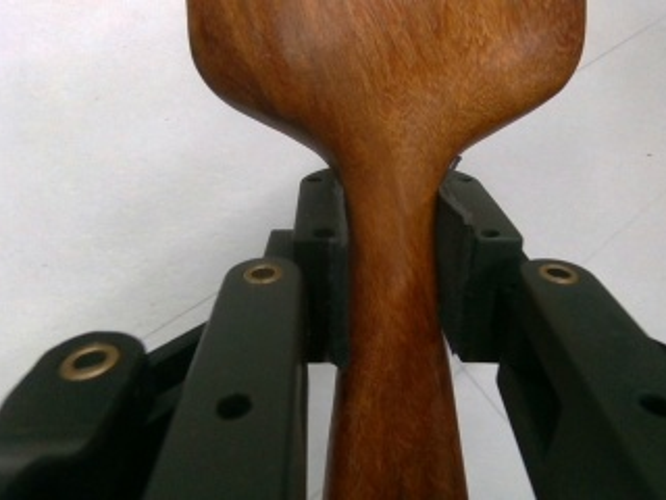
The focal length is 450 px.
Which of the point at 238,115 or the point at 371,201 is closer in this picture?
the point at 371,201

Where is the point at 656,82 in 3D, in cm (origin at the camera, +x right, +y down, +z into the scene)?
(21.4, -11.1, 28.5)

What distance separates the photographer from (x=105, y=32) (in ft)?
0.904

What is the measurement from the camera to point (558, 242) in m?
0.229

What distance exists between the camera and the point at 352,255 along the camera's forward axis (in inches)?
3.54

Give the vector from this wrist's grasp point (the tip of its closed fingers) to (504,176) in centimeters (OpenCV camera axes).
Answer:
(8.5, -3.7, 13.9)

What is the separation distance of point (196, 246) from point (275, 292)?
0.156 m

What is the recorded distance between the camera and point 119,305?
0.204 meters

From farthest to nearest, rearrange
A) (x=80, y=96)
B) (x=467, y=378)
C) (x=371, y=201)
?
(x=80, y=96) > (x=467, y=378) > (x=371, y=201)

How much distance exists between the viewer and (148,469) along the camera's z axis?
62 mm

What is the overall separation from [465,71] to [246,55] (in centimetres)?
3.9

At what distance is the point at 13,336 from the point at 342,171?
0.181m

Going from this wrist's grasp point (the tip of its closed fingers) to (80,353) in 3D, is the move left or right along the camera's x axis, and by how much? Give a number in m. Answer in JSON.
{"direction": "left", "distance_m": 0.045}

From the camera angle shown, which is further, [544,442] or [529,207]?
[529,207]

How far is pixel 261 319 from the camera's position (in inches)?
2.64

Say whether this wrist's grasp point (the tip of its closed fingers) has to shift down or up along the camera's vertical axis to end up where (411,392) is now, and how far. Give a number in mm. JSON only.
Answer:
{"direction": "down", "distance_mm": 31}

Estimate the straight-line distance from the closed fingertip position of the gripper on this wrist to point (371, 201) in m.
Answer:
0.022

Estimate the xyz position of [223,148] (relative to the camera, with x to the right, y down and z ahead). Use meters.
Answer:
(-0.058, -0.054, 0.244)

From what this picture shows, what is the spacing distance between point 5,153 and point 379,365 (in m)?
0.240

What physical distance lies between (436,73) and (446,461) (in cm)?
7.0

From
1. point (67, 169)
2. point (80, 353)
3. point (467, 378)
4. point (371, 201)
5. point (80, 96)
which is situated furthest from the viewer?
point (80, 96)

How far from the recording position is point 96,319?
0.658 ft

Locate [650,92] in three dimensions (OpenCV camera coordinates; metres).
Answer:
(0.206, -0.102, 0.280)

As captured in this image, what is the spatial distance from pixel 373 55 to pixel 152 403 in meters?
0.066

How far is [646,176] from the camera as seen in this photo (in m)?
0.251

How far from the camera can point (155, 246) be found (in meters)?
0.217

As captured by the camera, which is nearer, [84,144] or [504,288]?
[504,288]
